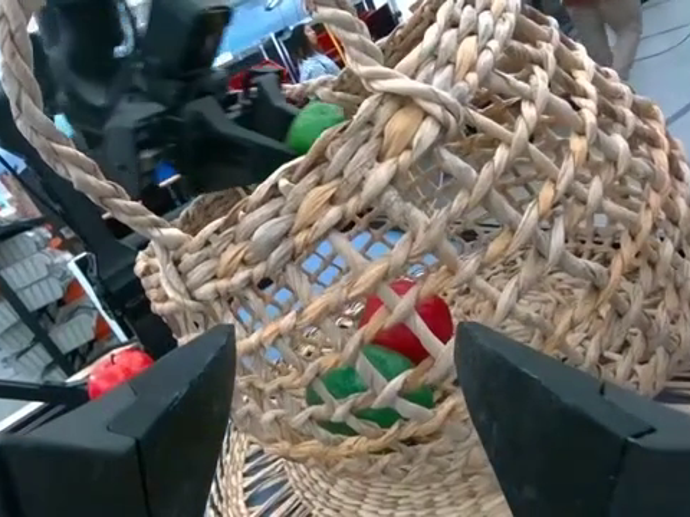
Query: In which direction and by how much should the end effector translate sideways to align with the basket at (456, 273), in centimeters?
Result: Right: 4 centimeters.
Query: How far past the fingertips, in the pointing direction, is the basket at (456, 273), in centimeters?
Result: 5 centimeters.
